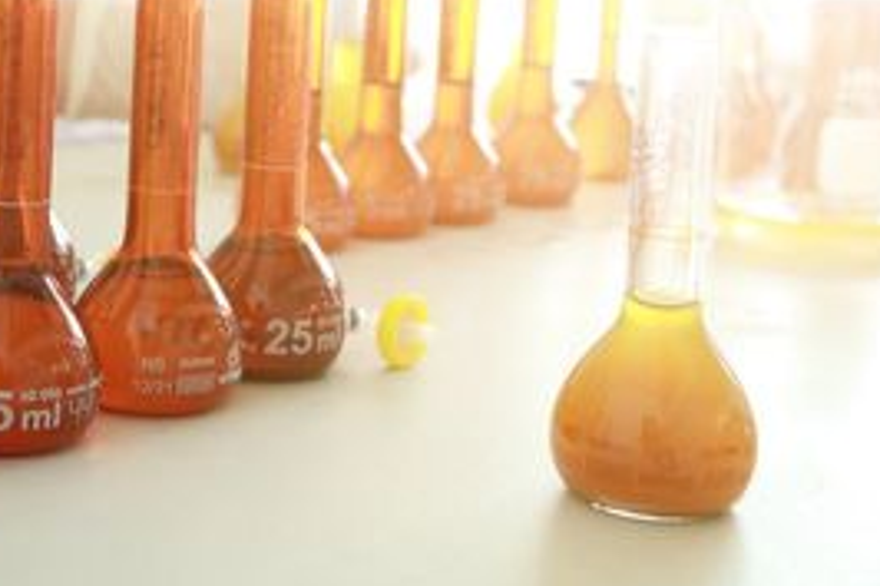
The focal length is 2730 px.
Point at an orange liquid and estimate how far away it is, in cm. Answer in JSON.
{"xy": [656, 418], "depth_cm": 49.1}
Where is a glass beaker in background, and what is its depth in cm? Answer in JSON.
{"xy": [832, 94], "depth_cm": 86.3}
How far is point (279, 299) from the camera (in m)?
0.58
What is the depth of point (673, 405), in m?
0.49
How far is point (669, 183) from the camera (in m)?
0.50
